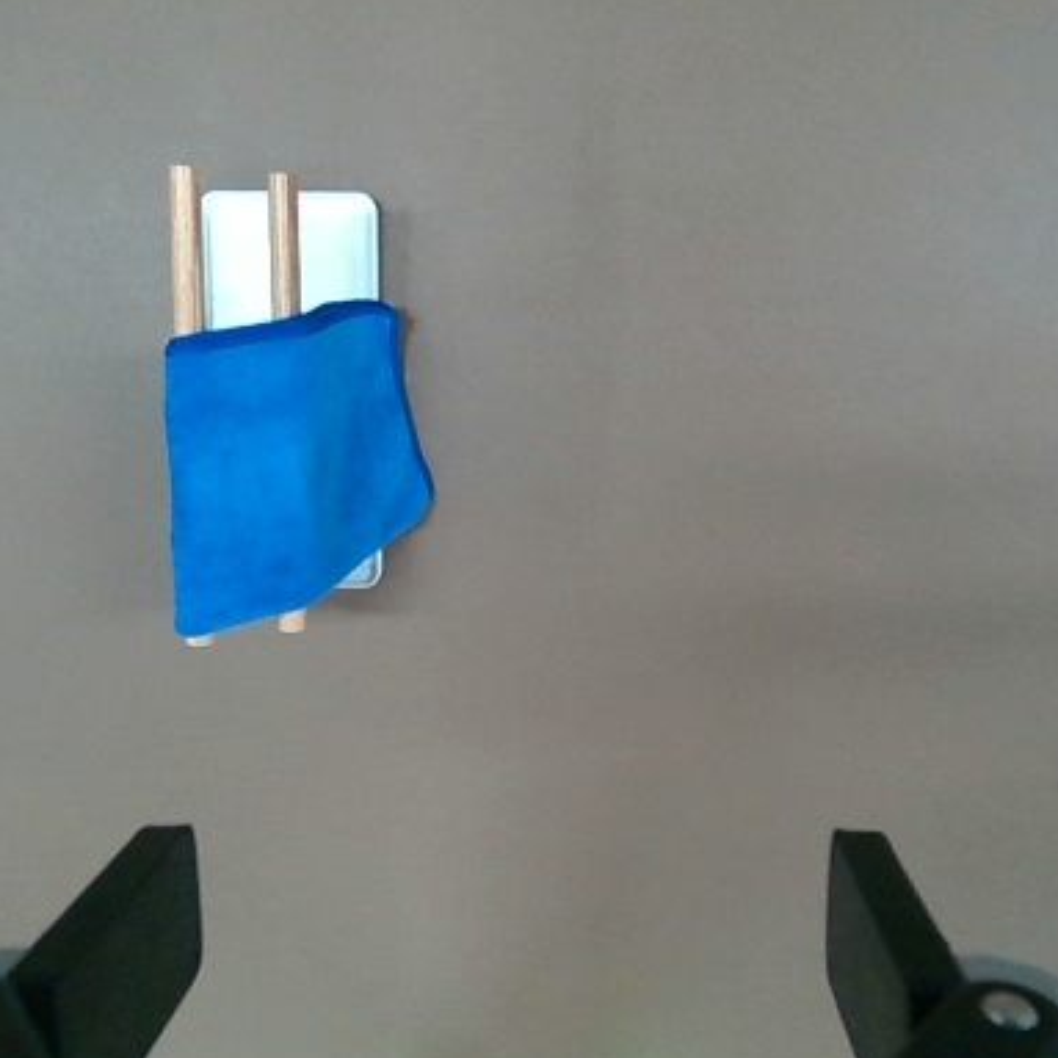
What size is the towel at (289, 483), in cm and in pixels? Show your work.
Real span ≈ 14.9 cm
Edge pixels: (258, 324), (313, 600)
Apparent span = √((313 − 258)² + (600 − 324)²) = 281 px
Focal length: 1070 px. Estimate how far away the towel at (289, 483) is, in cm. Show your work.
Depth = focal length × real span / apparent span = 1070 × 14.9 / 281 = 56.7 cm
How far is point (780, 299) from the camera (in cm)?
65.5
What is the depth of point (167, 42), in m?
0.636
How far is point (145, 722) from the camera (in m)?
0.690
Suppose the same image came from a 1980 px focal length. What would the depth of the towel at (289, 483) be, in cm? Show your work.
Depth = focal length × real span / apparent span = 1980 × 14.9 / 281 = 105.0 cm
